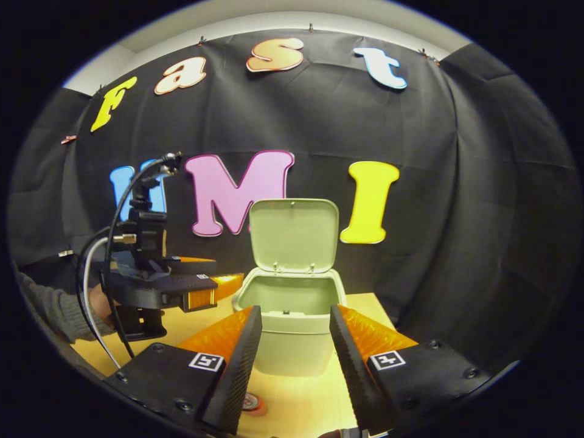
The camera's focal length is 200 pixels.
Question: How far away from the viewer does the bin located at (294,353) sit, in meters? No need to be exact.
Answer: approximately 0.26 meters

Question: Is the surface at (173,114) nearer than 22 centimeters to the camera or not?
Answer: no

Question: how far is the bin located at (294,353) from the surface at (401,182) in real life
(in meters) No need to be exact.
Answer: approximately 0.60 meters

